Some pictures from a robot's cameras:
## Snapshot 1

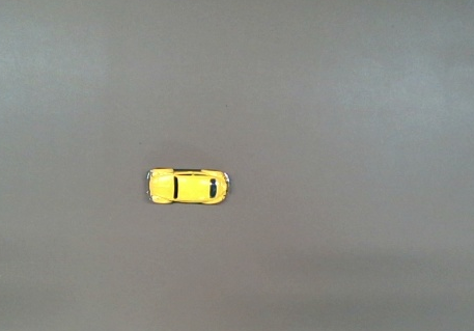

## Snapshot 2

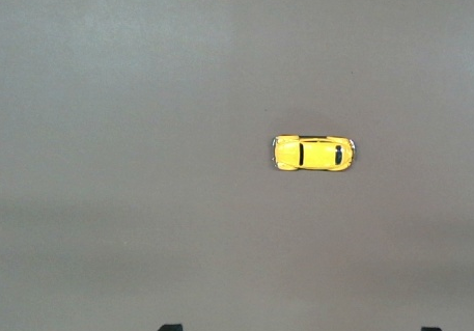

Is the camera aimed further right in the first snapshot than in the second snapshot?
yes
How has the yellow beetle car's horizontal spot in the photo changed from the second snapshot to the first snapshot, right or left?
left
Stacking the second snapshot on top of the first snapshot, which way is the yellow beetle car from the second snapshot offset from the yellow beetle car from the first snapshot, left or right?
right
